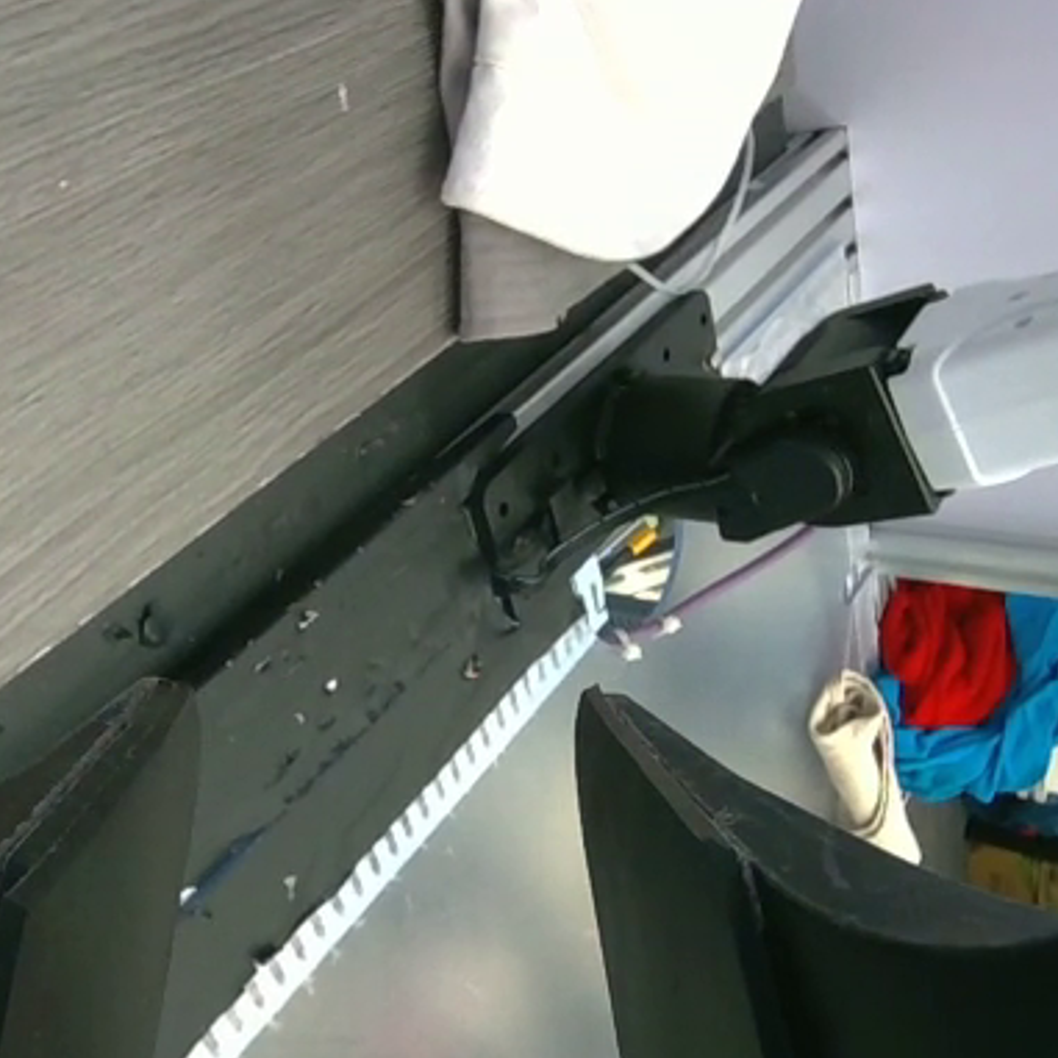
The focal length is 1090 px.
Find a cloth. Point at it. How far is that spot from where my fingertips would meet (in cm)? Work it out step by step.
Where the fingertips would meet: pixel (383, 709), depth ≈ 14.9 cm
Cloth: pixel (945, 637), depth ≈ 85.9 cm
Ahead = object depth - fingertip depth = 85.9 - 14.9 = 71.0 cm
Right of the fingertips ≈ 42.9 cm
Down from the fingertips ≈ 3.1 cm
Straight-line distance = √(ahead² + right² + down²) = √(71.0² + 42.9² + 3.1²) = 83.0 cm
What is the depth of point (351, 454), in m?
0.403
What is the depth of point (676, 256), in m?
0.536
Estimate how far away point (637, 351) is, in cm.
50.1
